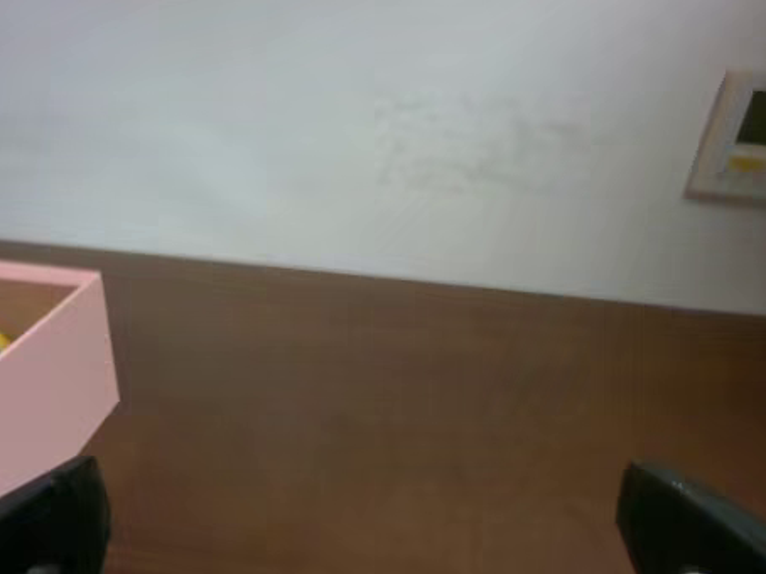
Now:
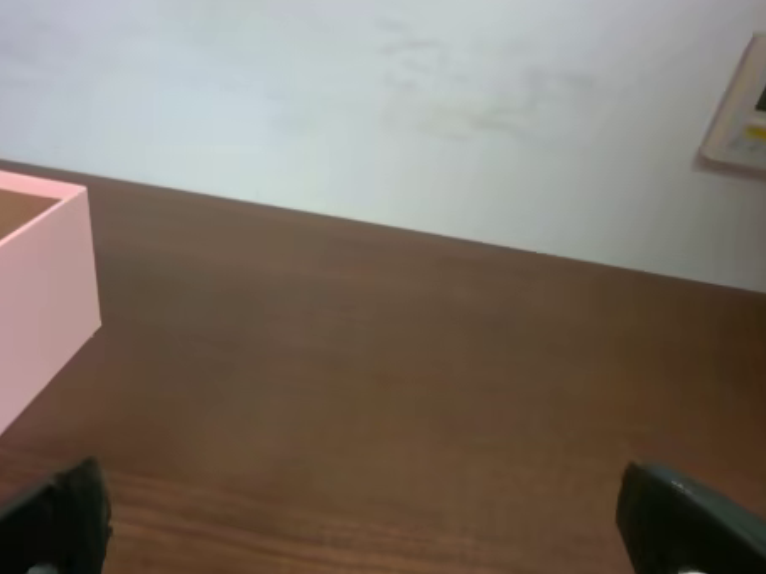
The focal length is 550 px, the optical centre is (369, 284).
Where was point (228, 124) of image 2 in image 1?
[232, 193]
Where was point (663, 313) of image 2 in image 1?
[669, 346]
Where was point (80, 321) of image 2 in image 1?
[97, 398]
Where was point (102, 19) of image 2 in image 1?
[109, 106]
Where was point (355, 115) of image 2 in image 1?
[351, 176]
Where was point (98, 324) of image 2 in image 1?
[117, 401]
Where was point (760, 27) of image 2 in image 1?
[732, 65]
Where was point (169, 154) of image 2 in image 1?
[177, 225]
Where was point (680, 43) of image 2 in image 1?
[657, 86]
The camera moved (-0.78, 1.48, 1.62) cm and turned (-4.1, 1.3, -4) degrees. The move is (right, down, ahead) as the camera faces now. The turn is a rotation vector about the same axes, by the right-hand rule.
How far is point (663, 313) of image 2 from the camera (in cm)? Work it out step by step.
Same point in image 1: (669, 346)
Lens distortion: small
Without the rotation = (669, 346) rotated by (4.1, -1.3, 4) degrees = (647, 326)
Parallax in x = 647 - 663 = -16 px
Pixels from centre = 647 - 369 = 278 px
Depth = (focal length × move right - pixels from centre × move ahead) / parallax = (550 × (-0.78) - 278 × 1.62) / (-16) = (-429 - 450.36) / (-16) = -879.36 / (-16) = 55.0 cm
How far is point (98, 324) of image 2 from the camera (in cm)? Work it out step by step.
Same point in image 1: (117, 401)
Lens distortion: small
Without the rotation = (117, 401) rotated by (4.1, -1.3, 4) degrees = (99, 343)
Parallax in y = 343 - 324 = 19 px
Pixels from centre = 343 - 284 = 59 px
Depth = (focal length × move down - pixels from centre × move ahead) / parallax = (550 × 1.48 - 59 × 1.62) / 19 = (814 - 95.58) / 19 = 718.42 / 19 = 37.8 cm
